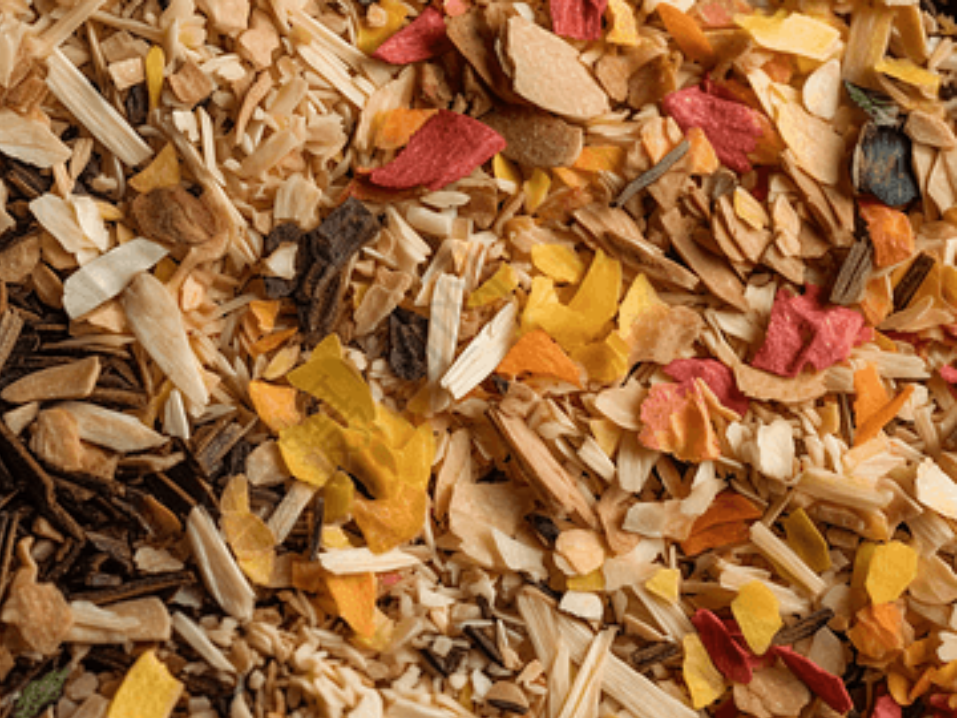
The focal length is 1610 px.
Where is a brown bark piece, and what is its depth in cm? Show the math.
Pixel: (535, 139)
Edges: (482, 120), (578, 152)
Size in pixels = √((578 − 482)² + (152 − 120)²) = 101 px
Actual size ≈ 1.1 cm
Distance from the camera = focal length × actual size / size in pixels = 1610 × 1.1 / 101 = 17.5 cm
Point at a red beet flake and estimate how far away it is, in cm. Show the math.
Pixel: (439, 152)
Edges: (373, 182), (495, 131)
Size in pixels = √((495 − 373)² + (182 − 131)²) = 132 px
Actual size ≈ 1.4 cm
Distance from the camera = focal length × actual size / size in pixels = 1610 × 1.4 / 132 = 17.1 cm
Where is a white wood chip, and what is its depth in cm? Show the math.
Pixel: (166, 336)
Edges: (136, 277), (203, 408)
Size in pixels = √((203 − 136)² + (408 − 277)²) = 147 px
Actual size ≈ 1.5 cm
Distance from the camera = focal length × actual size / size in pixels = 1610 × 1.5 / 147 = 16.4 cm
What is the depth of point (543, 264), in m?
0.178
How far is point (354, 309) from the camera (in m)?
0.174
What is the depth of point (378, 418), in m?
0.173
